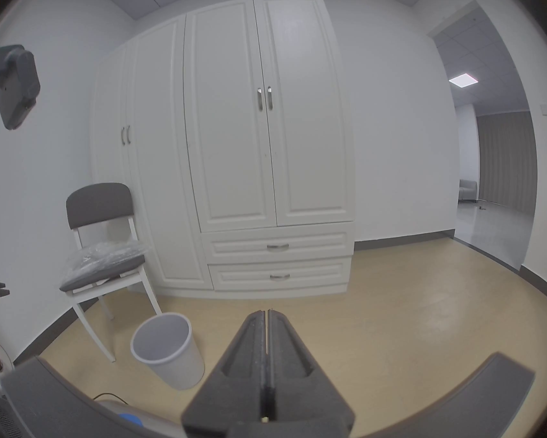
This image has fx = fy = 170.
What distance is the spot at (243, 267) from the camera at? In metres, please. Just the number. 0.875
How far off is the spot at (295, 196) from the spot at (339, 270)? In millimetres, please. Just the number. 478
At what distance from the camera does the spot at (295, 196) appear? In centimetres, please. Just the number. 78.5
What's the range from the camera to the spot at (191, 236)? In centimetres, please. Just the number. 83.5
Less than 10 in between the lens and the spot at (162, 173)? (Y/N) N.
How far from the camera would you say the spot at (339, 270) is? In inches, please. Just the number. 34.4
